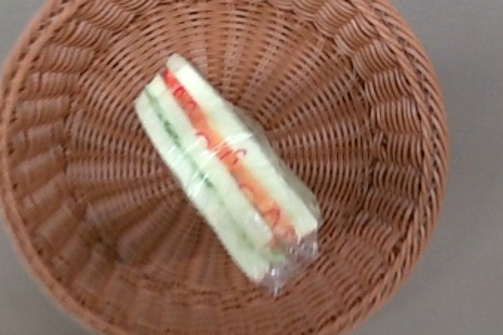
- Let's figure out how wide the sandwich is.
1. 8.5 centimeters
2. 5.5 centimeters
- 2. 5.5 centimeters
